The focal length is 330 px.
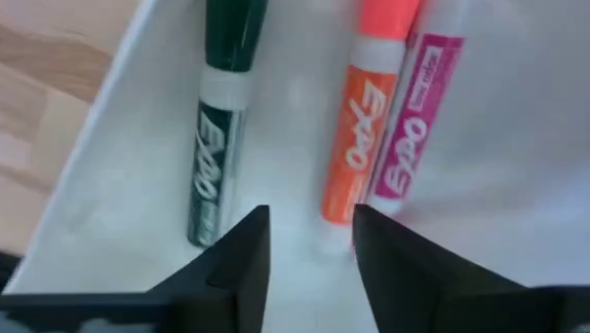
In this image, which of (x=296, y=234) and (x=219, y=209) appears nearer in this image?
(x=219, y=209)

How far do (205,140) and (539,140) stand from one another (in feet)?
0.465

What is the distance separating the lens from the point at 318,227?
163 millimetres

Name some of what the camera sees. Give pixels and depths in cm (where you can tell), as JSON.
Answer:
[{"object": "pink marker", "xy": [417, 127]}, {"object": "white bin", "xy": [114, 127], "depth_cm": 13.2}, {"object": "dark green marker", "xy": [222, 106], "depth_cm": 11.7}, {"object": "orange marker", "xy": [370, 106], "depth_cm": 11.9}]

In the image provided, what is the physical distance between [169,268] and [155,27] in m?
0.123

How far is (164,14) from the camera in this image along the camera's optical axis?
0.111 metres

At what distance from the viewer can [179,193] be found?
6.03 inches

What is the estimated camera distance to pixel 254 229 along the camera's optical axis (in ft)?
0.276

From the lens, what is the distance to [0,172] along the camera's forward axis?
0.457 ft

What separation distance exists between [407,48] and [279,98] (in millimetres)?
50

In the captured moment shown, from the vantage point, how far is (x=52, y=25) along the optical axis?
11.0 centimetres

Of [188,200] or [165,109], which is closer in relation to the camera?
[165,109]

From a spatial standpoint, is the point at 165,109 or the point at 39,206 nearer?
the point at 165,109

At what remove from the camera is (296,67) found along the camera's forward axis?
125 mm

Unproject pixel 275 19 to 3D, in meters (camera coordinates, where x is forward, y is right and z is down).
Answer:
(0.116, -0.007, -0.051)

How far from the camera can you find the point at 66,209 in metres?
0.153

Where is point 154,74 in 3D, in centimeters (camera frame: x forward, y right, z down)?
(12.2, -5.2, -3.4)

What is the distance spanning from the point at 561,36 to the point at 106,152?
7.25 inches
